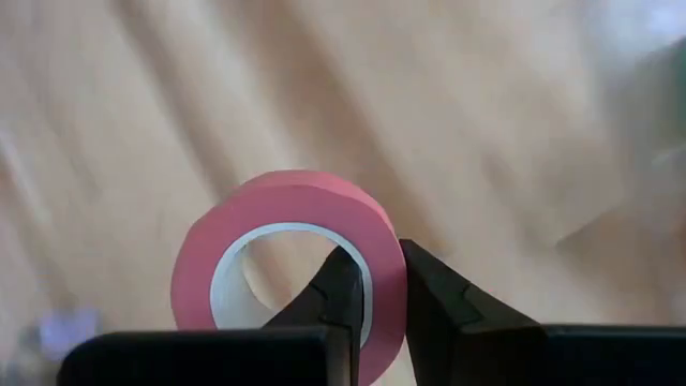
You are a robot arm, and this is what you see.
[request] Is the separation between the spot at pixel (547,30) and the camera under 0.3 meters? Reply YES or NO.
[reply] YES
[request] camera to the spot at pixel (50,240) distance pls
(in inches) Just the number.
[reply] 6.9
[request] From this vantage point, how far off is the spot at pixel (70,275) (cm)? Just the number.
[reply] 17.4
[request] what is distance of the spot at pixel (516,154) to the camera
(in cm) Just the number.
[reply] 16.5
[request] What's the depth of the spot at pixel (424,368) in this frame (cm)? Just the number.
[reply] 7.6
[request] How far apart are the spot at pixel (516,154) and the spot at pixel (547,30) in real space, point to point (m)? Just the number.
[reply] 0.064
